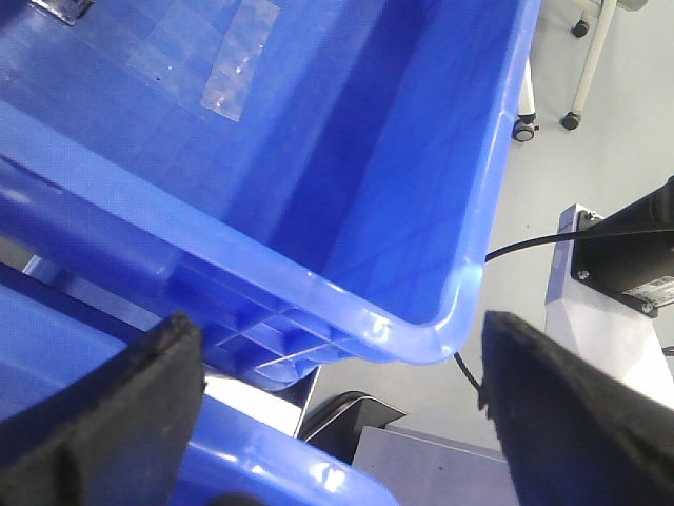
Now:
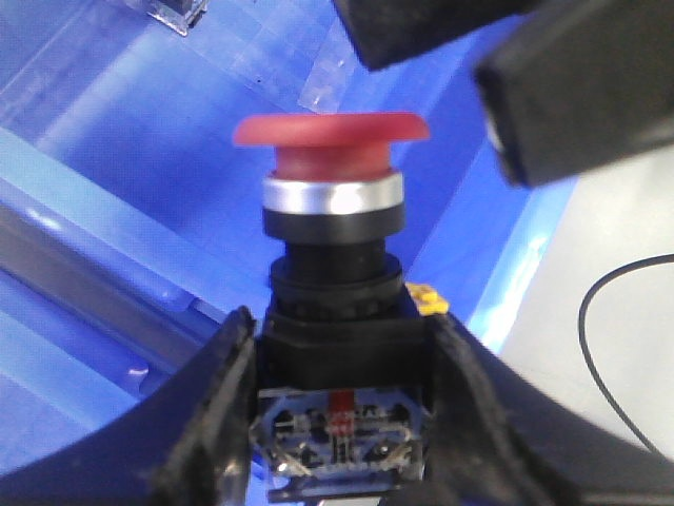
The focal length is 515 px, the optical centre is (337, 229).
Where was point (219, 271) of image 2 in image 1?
[231, 241]
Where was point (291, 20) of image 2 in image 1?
[186, 22]
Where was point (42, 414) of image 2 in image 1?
out of view
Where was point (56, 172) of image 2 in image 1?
[36, 136]
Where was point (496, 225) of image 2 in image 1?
[441, 203]
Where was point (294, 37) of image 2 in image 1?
[190, 39]
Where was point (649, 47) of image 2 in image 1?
out of view
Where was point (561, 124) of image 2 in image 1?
moved
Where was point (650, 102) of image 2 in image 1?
out of view
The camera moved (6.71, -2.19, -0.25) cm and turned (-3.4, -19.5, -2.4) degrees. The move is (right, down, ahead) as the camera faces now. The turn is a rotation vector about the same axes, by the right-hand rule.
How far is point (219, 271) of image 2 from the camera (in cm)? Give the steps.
Match in image 1: (231, 241)
Lens distortion: small
With the camera's turn undone = (231, 241) rotated by (3.4, 19.5, 2.4) degrees = (408, 209)
Disparity in x = 408 − 219 = 189 px
Pixels from centre = 408 − 337 = 71 px
Depth = (focal length × move right − pixels from centre × move ahead) ÷ disparity = (515 × 6.71 − 71 × (-0.25)) ÷ 189 = (3455.65 − (-17.75)) ÷ 189 = 3473.4 ÷ 189 = 18.4 cm
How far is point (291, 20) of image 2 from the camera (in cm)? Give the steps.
Match in image 1: (186, 22)
Lens distortion: small
With the camera's turn undone = (186, 22) rotated by (3.4, 19.5, 2.4) degrees = (373, -9)
Disparity in x = 373 − 291 = 82 px
Pixels from centre = 373 − 337 = 36 px
Depth = (focal length × move right − pixels from centre × move ahead) ÷ disparity = (515 × 6.71 − 36 × (-0.25)) ÷ 82 = (3455.65 − (-9)) ÷ 82 = 3464.65 ÷ 82 = 42.3 cm
